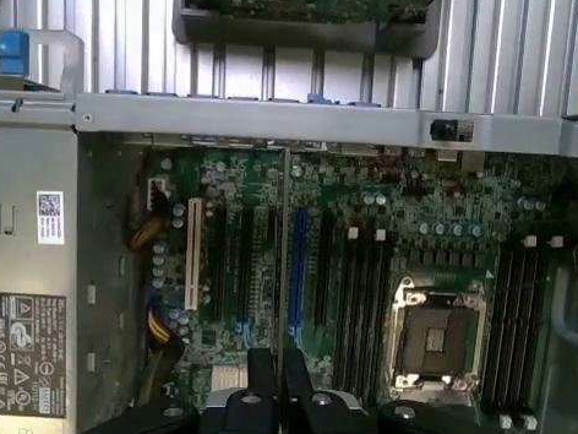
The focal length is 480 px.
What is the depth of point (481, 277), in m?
0.382
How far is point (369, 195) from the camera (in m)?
0.369
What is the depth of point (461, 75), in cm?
38.4
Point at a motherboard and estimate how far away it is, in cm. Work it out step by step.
Location: (408, 272)
Edge pixels: (148, 270), (548, 287)
Size in the image = sqrt((548 - 148)^2 + (287 - 270)^2) = 400 px
Real size: about 31.7 cm
Distance = focal length * real size / size in the image = 480 * 31.7 / 400 = 38.0 cm
